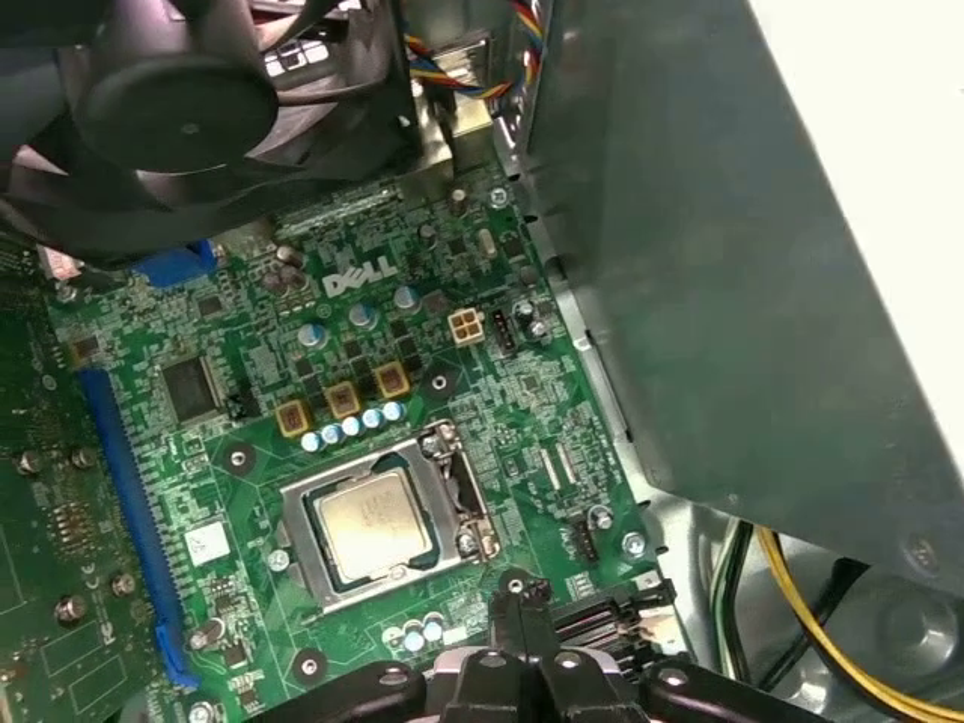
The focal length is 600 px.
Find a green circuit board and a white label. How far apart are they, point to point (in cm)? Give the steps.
Green circuit board: at (216, 338), depth ≈ 21.1 cm
White label: at (356, 277), depth ≈ 21.4 cm
Offset in the image plane ≈ 5.4 cm
Depth offset = 21.4 - 21.1 = 0.3 cm
Total distance = sqrt(offset in the image plane^2 + depth offset^2) = sqrt(5.4^2 + 0.3^2) = 5.4 cm
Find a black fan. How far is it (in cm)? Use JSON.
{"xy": [152, 136], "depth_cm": 11.7}
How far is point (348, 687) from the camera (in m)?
0.095
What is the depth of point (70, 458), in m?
0.177
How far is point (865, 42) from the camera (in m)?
0.075
